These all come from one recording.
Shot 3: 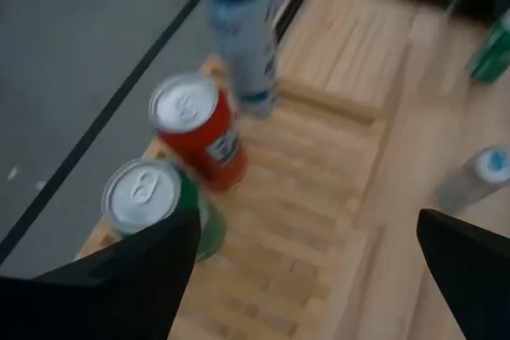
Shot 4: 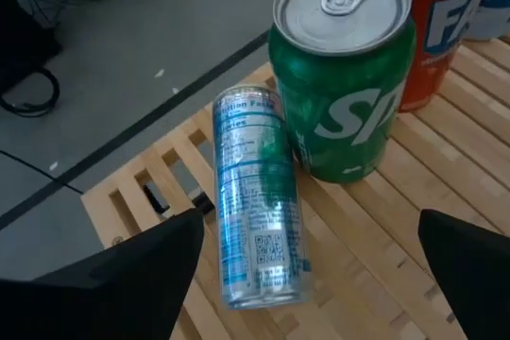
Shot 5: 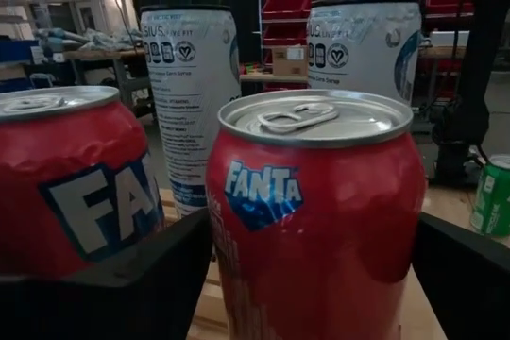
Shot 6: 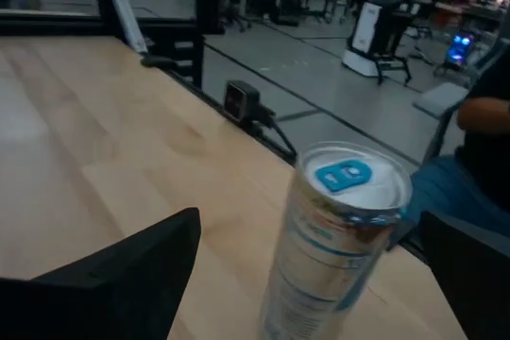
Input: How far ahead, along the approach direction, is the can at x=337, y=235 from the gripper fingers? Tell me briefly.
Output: 1.8 centimetres along the approach axis.
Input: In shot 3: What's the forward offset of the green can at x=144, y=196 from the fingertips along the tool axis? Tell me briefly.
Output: About 9.3 centimetres along the axis.
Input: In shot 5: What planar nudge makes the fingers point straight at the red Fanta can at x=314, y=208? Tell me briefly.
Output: Move 0.4 centimetres left and 2.4 centimetres up.
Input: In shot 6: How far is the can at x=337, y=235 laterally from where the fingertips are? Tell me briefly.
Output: 1.0 centimetres right, more or less.
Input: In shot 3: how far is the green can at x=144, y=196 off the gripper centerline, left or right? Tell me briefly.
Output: Roughly 10.9 centimetres left.
